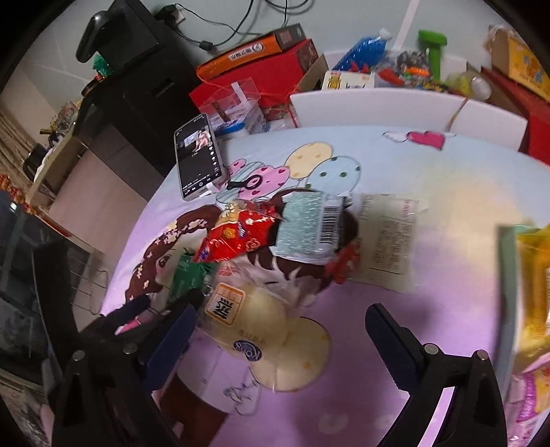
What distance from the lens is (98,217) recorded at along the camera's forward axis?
595mm

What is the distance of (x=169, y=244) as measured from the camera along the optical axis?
0.27 metres

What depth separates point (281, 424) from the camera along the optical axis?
0.12m

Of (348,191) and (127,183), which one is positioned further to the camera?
(127,183)

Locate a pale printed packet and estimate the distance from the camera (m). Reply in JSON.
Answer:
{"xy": [388, 241], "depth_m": 0.148}

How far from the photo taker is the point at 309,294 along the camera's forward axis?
169 millimetres

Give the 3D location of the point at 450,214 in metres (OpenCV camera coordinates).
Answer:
(0.159, -0.026, 0.148)

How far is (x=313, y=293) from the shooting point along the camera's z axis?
0.17m

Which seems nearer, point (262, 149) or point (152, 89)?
point (262, 149)

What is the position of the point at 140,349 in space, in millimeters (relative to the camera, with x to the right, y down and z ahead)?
(-54, 42, 62)

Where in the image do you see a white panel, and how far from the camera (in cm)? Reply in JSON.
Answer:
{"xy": [395, 110], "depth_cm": 22.9}

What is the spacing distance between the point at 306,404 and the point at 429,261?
0.15m

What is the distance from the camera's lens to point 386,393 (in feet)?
0.36

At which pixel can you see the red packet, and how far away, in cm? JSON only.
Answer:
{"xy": [241, 237], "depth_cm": 18.1}

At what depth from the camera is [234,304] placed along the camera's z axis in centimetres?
13.8

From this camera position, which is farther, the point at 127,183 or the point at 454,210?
the point at 127,183

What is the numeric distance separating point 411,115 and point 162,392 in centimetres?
48.8

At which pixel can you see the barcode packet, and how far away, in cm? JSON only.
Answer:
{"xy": [309, 227], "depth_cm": 17.1}

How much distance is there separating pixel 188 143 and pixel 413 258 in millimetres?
363

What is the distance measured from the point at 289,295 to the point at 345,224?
0.255ft

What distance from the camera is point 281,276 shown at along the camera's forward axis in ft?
0.60

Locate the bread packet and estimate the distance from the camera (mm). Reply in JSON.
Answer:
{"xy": [248, 320], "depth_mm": 131}
